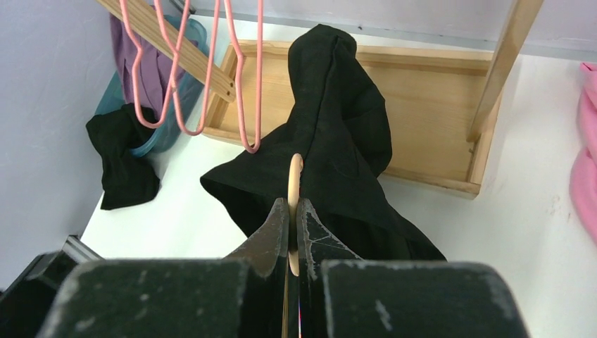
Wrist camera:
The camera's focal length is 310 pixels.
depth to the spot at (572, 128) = 0.47m
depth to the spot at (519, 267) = 0.45m
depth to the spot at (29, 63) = 0.64m
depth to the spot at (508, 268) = 0.45m
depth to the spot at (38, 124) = 0.69m
